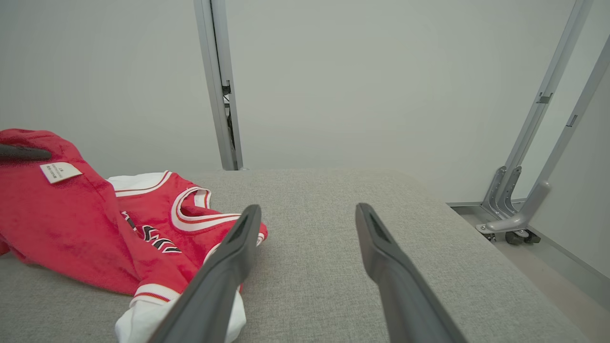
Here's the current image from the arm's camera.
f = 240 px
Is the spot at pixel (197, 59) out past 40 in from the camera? No.
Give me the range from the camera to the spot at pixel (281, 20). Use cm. 58.1 cm.
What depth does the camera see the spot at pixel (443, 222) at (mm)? 334 mm.
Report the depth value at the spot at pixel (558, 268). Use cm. 76.2 cm.
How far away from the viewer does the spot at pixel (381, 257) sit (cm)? 7.7 cm.
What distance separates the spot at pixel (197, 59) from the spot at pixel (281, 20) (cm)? 23.7 cm.
